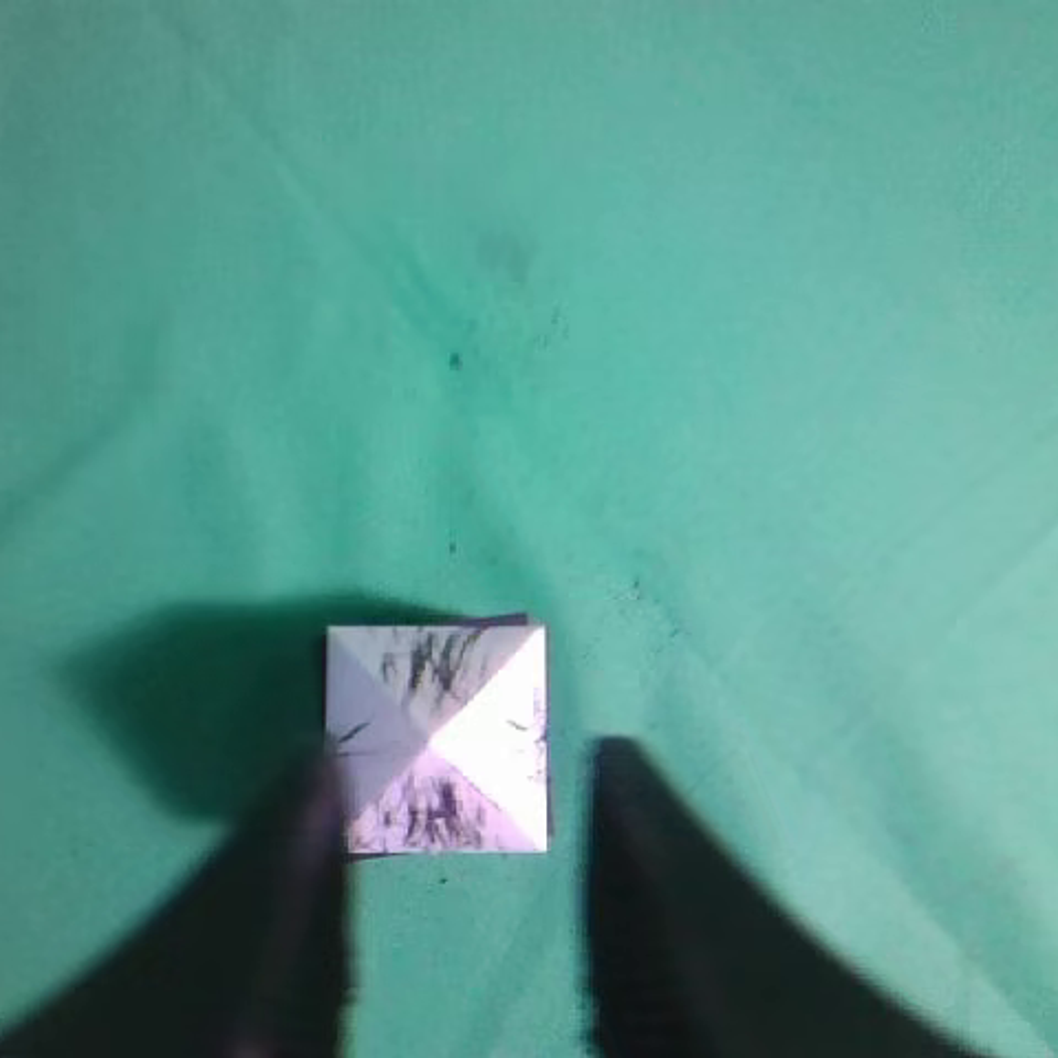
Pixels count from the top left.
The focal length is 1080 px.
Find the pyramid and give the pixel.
(437, 739)
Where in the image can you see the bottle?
no bottle visible
